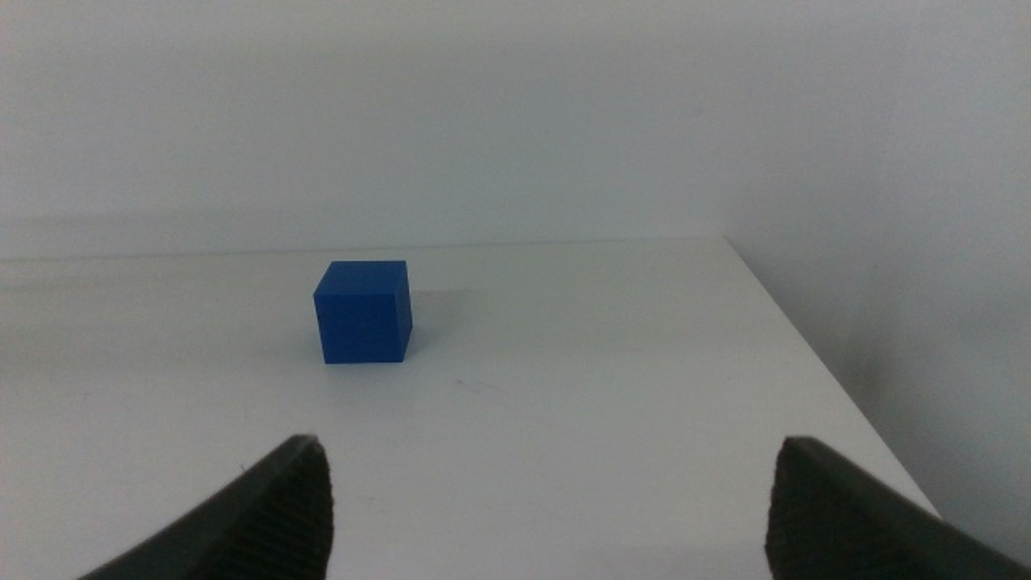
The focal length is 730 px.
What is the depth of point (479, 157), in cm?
62.2
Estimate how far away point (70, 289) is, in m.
0.606
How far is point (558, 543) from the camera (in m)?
0.324
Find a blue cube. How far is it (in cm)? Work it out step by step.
Pixel: (363, 303)
Edges: (363, 261), (363, 361)
Size in the image = 361 - 261 = 100 px
Physical size ≈ 6.8 cm
Depth = focal length · physical size / size in the image = 730 · 6.8 / 100 = 49.6 cm
